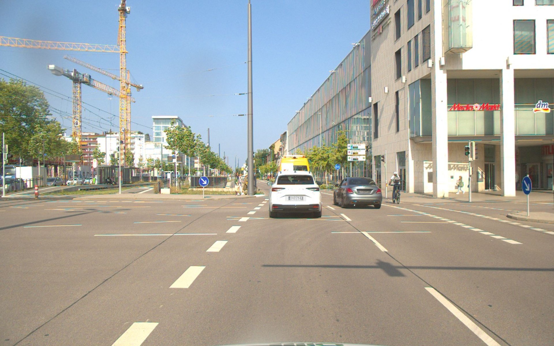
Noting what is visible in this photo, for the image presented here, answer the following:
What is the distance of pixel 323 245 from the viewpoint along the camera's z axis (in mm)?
9744

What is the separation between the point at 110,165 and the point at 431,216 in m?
56.7

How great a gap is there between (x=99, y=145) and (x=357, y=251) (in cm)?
6672

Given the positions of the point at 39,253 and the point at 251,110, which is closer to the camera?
the point at 39,253

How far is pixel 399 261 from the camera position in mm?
8189

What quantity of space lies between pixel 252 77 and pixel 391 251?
27913mm

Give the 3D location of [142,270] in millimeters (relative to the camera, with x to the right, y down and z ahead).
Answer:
(-2171, 1498, 7280)

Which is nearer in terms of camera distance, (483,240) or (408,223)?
(483,240)

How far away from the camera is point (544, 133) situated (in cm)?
3866

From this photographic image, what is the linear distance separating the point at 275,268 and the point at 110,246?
13.2 ft

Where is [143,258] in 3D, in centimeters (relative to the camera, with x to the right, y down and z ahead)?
(-246, 150, 830)

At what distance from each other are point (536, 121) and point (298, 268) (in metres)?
37.9

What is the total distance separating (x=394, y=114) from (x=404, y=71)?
14.7 ft

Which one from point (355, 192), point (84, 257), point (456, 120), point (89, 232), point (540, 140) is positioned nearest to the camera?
point (84, 257)

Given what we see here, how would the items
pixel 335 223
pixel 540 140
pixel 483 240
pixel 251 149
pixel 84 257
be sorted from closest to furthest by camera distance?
pixel 84 257 → pixel 483 240 → pixel 335 223 → pixel 251 149 → pixel 540 140

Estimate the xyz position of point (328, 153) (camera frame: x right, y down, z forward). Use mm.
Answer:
(6174, -2105, 61538)

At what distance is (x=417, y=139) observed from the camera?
4020 cm

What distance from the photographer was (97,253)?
879 centimetres

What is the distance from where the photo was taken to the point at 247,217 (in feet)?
53.3

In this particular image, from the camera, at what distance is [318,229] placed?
41.3 ft

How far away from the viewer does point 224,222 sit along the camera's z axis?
14.5 meters

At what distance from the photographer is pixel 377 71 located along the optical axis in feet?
164
